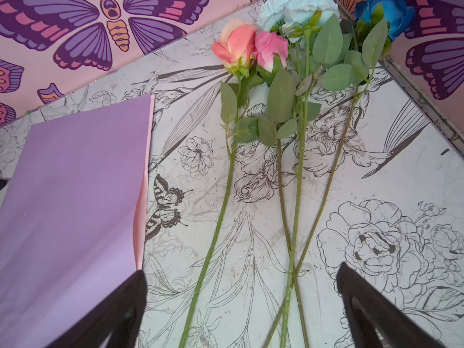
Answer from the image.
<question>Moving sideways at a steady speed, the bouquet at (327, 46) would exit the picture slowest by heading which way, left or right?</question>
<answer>left</answer>
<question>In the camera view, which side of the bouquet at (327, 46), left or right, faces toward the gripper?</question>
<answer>left</answer>
